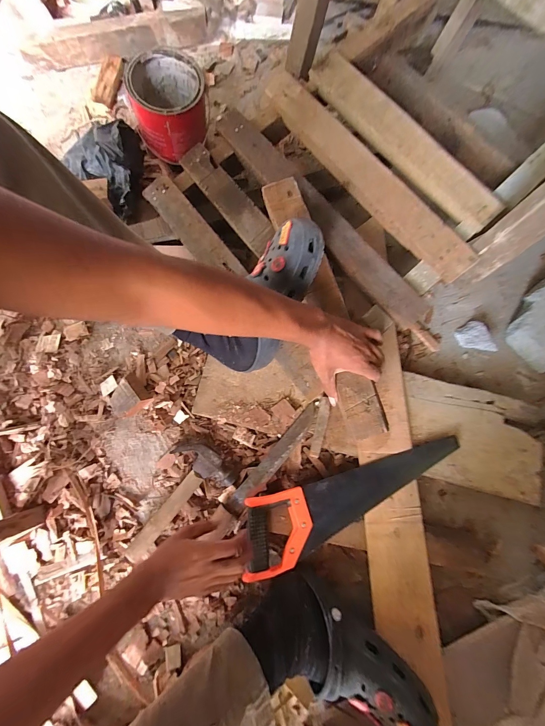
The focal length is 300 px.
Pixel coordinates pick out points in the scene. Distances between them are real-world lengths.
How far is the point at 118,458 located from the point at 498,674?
0.722 meters

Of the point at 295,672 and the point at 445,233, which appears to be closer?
the point at 295,672

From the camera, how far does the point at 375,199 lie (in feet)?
1.743

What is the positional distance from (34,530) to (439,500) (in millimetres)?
740

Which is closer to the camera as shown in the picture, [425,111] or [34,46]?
[425,111]

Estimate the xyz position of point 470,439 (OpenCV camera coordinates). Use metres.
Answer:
(0.379, 0.145, 0.586)

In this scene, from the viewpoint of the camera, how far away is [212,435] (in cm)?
57.5

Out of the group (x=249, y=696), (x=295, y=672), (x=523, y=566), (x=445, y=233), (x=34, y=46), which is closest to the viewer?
(x=249, y=696)

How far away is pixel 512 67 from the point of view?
857 millimetres

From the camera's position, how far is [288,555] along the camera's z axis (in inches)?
19.57

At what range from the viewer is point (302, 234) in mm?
402

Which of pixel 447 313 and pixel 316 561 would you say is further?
pixel 447 313

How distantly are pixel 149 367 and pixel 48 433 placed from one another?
22.2 cm

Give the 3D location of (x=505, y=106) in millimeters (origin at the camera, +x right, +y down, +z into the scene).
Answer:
(653, -722, 841)

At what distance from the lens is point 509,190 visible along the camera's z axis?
522mm

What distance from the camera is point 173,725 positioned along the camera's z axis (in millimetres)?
343

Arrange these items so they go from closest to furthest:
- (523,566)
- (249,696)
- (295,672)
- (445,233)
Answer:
1. (249,696)
2. (295,672)
3. (445,233)
4. (523,566)

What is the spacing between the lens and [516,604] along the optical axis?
0.524 metres

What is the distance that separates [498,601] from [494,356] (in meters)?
0.452

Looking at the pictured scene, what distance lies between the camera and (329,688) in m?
0.406

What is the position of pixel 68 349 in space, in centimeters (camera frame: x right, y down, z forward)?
(-42.3, -3.0, 59.8)

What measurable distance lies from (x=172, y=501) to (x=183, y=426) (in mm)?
131

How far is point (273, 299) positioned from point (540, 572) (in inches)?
26.94
